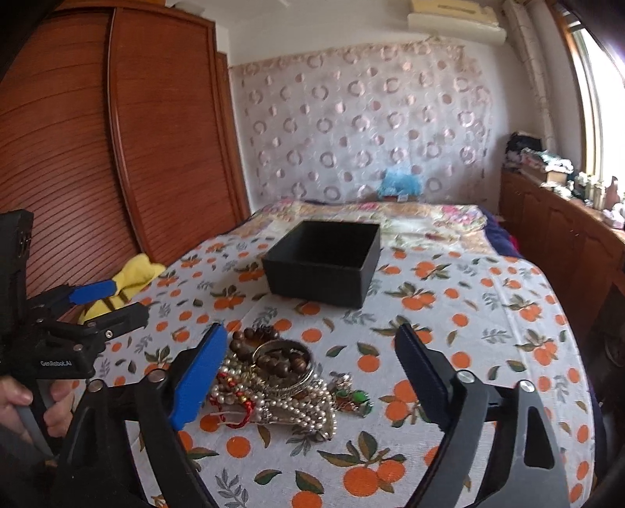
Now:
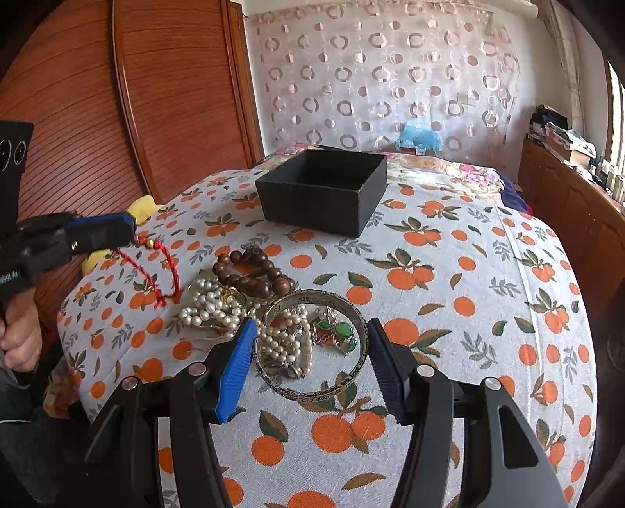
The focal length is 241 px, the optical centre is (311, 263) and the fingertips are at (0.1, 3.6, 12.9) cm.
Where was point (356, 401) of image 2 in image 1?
[378, 453]
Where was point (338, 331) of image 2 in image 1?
[355, 398]
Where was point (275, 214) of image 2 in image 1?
[281, 289]
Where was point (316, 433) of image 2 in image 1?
[347, 483]
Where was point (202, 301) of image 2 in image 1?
[227, 379]
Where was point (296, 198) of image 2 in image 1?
[301, 275]
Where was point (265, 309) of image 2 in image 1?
[287, 384]
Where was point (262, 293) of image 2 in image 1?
[282, 372]
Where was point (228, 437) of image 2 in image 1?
[269, 496]
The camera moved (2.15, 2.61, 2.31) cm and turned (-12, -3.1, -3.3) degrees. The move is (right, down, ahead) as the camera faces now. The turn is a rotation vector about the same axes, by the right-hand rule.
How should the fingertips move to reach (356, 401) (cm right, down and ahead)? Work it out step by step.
Match in image 1: (378, 453)
Lens distortion: too large to triangulate
Estimated depth ≈ 13.4 cm
Right of the camera ≈ 2.9 cm
Down from the camera ≈ 8.8 cm
Offset = (right, down, depth) − fingertips = (2.9, 8.8, 13.4) − (0.1, 3.6, 12.9) = (2.8, 5.2, 0.5) cm
Would closing now pinch that exact spot? no
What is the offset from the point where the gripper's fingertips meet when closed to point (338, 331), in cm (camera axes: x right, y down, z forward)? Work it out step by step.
Match in image 1: (355, 398)
Lens distortion: too large to triangulate
Estimated depth ≈ 17.1 cm
Right of the camera ≈ 2.0 cm
Down from the camera ≈ 5.0 cm
Offset = (right, down, depth) − fingertips = (2.0, 5.0, 17.1) − (0.1, 3.6, 12.9) = (1.9, 1.4, 4.2) cm
Would closing now pinch that exact spot? no
